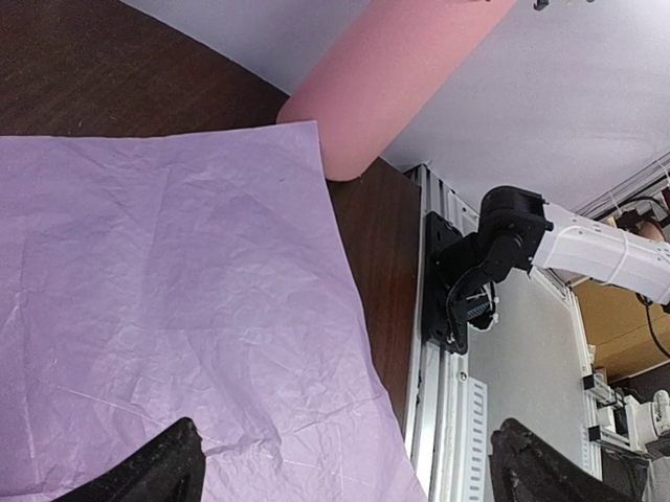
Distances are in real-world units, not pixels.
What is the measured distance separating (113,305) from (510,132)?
0.55 meters

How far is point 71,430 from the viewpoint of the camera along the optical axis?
15.0 centimetres

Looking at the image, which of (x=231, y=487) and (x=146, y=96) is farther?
(x=146, y=96)

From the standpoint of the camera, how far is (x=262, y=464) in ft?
0.68

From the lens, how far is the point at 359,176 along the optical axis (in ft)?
1.32

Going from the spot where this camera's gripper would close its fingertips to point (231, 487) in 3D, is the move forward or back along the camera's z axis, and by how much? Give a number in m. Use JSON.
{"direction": "forward", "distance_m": 0.096}

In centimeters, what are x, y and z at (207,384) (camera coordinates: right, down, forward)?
(-9.1, 8.2, 21.4)

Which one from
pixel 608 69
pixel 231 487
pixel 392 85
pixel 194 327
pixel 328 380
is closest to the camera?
pixel 231 487

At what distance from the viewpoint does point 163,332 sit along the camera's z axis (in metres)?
0.21

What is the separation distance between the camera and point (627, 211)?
19.61 inches

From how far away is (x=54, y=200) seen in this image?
0.20 meters

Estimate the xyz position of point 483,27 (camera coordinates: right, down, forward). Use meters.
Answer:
(0.116, -0.196, 0.235)

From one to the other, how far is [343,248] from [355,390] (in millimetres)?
127

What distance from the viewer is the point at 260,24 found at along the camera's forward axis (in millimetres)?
414

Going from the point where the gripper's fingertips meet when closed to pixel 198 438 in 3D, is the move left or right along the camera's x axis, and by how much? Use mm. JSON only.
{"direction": "left", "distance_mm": 46}

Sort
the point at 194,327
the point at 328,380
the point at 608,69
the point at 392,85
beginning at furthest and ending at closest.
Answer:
the point at 608,69, the point at 392,85, the point at 328,380, the point at 194,327

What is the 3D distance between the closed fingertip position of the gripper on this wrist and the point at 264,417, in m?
0.15

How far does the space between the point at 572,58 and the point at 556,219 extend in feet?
0.85

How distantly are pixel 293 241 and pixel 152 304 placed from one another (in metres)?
0.13

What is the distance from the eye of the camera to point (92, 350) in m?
0.18

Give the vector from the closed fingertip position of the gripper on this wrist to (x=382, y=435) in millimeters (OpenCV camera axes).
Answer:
(31, 90, 171)

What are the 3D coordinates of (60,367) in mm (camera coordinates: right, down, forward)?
(-174, 65, 162)

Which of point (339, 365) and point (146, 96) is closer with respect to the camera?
point (339, 365)

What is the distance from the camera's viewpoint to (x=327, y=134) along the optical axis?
32.9 cm

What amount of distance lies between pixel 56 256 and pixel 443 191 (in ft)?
1.71

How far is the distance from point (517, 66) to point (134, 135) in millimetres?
471

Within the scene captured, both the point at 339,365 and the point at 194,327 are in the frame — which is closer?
the point at 194,327
